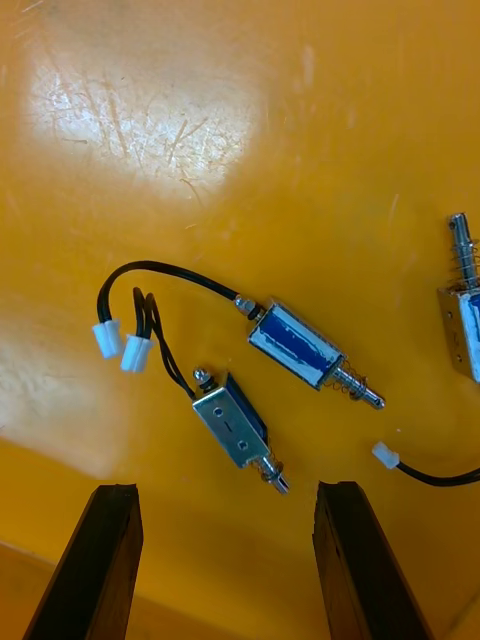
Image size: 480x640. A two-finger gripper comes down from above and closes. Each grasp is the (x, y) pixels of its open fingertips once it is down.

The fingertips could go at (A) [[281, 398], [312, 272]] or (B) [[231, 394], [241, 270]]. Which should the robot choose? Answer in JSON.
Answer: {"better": "A", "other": "blocked"}

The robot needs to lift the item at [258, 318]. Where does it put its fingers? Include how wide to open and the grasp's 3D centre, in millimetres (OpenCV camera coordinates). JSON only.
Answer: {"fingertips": [[278, 269], [300, 398]], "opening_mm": 47, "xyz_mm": [20, 9, 135]}

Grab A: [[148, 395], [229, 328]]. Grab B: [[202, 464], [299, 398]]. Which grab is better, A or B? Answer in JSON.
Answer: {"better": "B", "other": "slips"}

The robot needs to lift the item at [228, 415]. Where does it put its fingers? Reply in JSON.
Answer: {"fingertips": [[195, 443], [276, 382]]}

